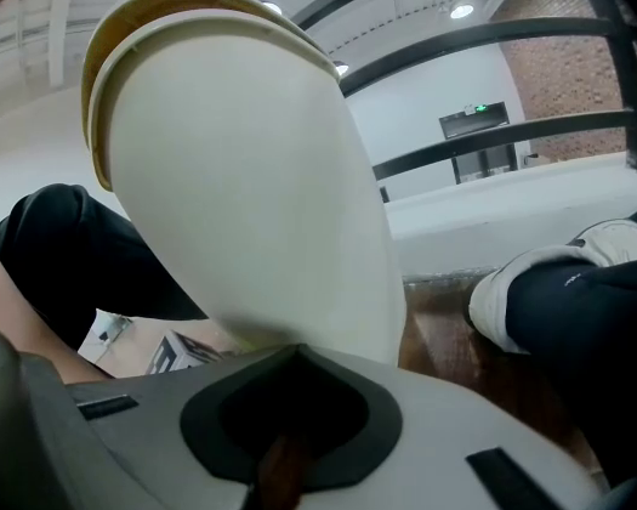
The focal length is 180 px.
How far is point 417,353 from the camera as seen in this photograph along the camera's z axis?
0.273 metres

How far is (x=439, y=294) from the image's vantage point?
13.64 inches

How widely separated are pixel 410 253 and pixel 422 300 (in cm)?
10.3

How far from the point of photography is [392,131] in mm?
4786

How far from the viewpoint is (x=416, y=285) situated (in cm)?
39.3

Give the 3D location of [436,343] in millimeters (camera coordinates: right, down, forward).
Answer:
(203, 149, 273)

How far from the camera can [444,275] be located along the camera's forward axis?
37.4 centimetres

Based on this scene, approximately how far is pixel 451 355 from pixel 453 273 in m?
0.187

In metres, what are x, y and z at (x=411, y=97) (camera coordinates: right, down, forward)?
(2.913, -4.631, 4.197)

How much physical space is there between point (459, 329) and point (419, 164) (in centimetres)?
31.4

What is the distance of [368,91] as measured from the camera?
4.363 m

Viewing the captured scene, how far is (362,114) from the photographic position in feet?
15.483

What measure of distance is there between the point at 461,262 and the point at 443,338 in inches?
6.72

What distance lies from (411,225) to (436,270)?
114 mm

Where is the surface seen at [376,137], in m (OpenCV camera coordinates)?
(1.839, -3.539, 4.946)

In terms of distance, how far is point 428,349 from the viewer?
271mm

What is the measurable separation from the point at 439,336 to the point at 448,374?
0.068 m

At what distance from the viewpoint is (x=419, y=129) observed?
15.138 feet
